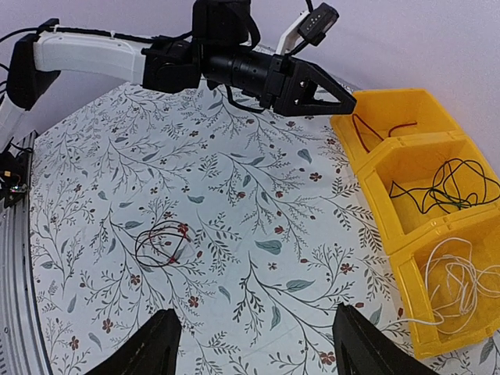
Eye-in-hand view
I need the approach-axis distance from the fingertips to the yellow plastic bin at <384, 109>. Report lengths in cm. Around 34.0 centimetres
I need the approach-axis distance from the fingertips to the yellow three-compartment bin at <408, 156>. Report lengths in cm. Around 22.6 centimetres
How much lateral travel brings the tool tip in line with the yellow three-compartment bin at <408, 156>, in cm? Right: 20.4 centimetres
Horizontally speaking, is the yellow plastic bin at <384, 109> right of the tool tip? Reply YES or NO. YES
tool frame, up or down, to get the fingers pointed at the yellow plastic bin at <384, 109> Up
